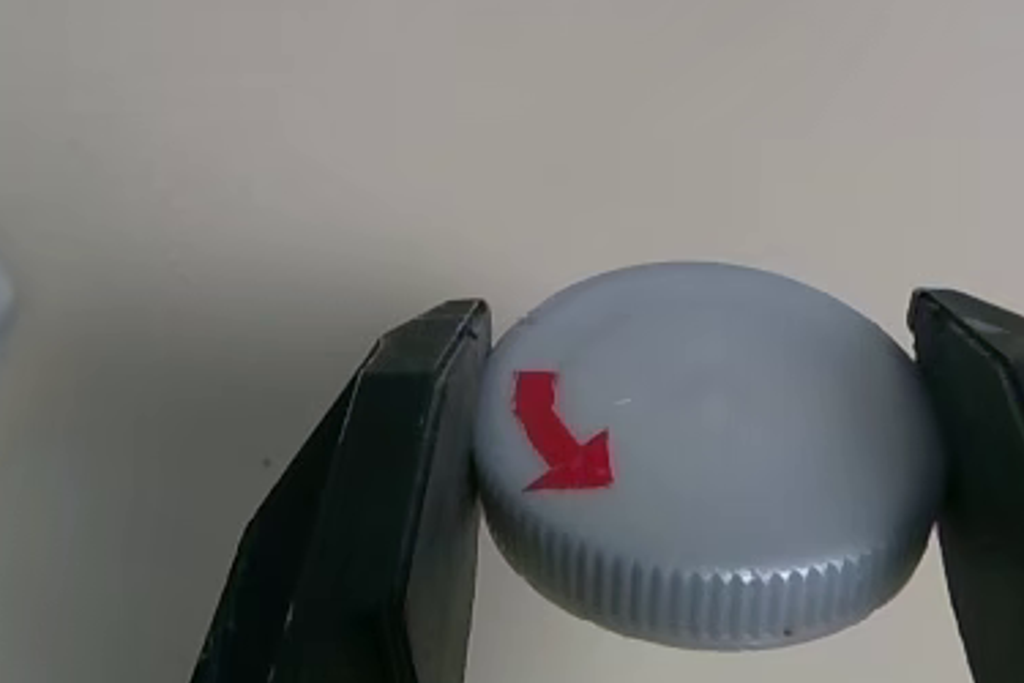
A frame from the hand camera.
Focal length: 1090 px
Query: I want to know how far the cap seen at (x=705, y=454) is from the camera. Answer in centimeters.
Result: 10.5 cm
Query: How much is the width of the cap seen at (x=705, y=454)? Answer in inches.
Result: 1.8 in
